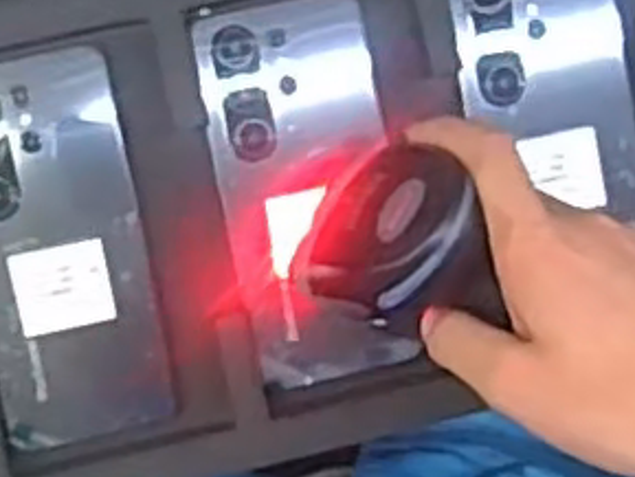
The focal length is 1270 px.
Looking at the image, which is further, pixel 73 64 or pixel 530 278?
pixel 73 64

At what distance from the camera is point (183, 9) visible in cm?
54.6

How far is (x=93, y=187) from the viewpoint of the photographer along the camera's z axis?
0.55 meters

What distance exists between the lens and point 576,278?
1.457 ft

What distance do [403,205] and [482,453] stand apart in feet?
0.77

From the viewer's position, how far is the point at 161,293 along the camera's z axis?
55.9 centimetres

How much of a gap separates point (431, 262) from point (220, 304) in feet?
0.43

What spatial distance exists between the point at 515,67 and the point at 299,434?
18.9cm

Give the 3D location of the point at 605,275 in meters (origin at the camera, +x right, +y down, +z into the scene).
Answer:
(0.098, 0.013, 0.445)

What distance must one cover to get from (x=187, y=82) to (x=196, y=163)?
0.04m

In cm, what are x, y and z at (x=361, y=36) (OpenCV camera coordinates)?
(1.9, -8.9, 56.3)

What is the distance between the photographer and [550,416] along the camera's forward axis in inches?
17.17

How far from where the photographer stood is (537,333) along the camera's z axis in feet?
1.45

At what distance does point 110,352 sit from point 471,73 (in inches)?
7.97

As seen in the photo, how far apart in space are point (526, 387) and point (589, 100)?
190mm

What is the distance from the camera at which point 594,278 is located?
0.44 m

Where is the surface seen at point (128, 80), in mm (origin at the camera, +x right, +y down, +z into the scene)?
(-81, -68, 545)

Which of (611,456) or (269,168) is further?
(269,168)

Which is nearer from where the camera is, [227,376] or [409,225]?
[409,225]

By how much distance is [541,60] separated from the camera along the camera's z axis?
57.8cm

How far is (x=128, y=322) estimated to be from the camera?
0.56 meters
